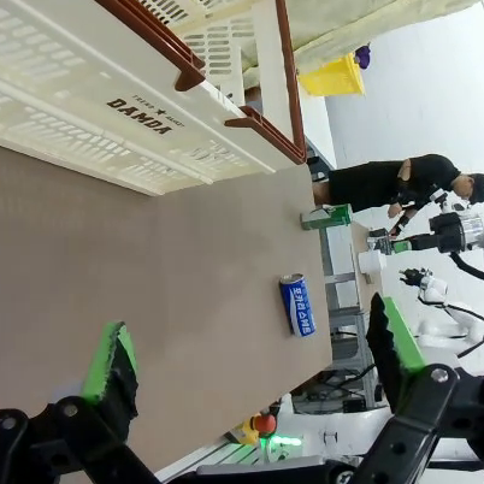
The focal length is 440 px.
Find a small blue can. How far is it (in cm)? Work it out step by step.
Pixel: (294, 293)
Edges: (290, 276), (305, 337)
Size in the image = sqrt((305 - 290)**2 + (337 - 276)**2) = 63 px
Real size ~ 14.0 cm
Distance = focal length * real size / size in the image = 440 * 14.0 / 63 = 97.8 cm
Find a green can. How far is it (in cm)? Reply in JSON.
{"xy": [342, 216], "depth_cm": 115.9}
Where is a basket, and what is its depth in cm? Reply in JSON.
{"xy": [75, 37], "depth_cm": 22.0}
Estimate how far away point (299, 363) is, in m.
0.928
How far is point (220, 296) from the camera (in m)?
0.670
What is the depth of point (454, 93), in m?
4.353
